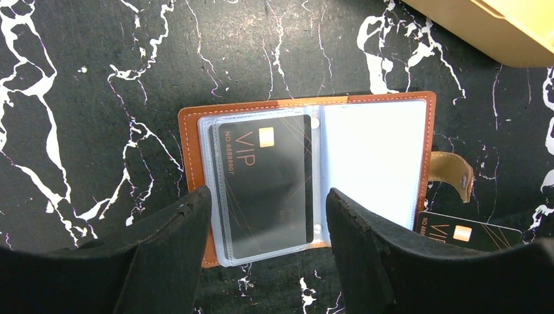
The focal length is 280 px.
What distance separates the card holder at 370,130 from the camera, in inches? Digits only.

6.6

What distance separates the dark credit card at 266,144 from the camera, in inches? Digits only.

6.4

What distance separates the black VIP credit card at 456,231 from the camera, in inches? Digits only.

7.0

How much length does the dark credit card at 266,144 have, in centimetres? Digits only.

8.4

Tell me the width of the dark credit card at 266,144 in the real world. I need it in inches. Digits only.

2.1

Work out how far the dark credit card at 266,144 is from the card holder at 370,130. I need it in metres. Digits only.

0.063

